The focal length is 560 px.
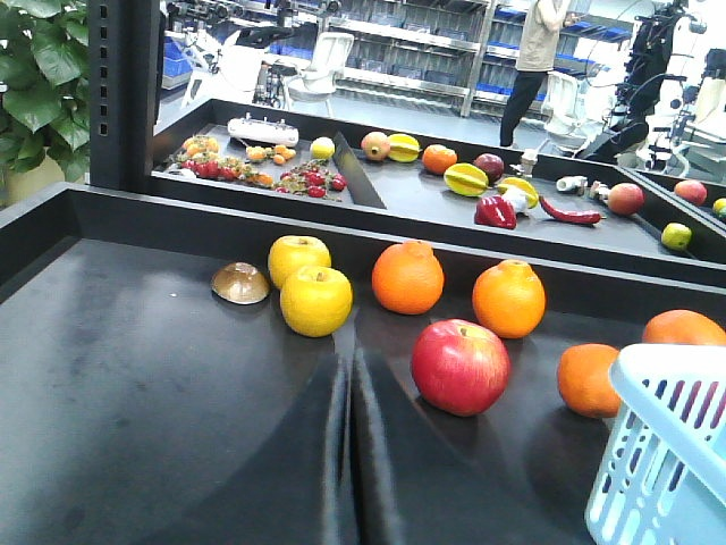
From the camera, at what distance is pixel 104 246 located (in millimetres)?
774

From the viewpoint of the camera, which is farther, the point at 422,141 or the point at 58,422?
the point at 422,141

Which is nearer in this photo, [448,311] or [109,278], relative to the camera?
[109,278]

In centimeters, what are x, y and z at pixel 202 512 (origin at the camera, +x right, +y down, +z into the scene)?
(-1.5, 2.9, 6.3)

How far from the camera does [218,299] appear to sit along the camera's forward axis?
2.291 ft

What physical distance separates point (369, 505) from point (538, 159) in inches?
64.75

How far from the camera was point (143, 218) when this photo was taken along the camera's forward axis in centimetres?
78.0

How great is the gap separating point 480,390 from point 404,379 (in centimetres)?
10.1

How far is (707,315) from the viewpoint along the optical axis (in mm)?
837

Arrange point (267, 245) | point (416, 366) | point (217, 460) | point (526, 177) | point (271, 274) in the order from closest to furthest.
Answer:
point (217, 460)
point (416, 366)
point (271, 274)
point (267, 245)
point (526, 177)

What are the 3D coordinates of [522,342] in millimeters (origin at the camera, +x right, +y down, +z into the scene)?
(239, 123, 735)

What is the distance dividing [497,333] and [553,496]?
0.263 m

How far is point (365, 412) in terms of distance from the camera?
0.091 metres

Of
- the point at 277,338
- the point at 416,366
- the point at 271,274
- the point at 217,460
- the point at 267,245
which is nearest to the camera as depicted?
the point at 217,460

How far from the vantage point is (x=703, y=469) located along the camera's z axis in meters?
0.320

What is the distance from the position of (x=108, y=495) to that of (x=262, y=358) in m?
0.215

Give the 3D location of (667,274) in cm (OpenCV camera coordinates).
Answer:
(54.5, 4.2, 93.0)

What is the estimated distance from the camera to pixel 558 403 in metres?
0.615

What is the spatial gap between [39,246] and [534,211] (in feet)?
3.365

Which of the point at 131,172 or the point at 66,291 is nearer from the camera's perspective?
the point at 66,291

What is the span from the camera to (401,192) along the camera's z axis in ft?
4.172

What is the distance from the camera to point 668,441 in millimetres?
346
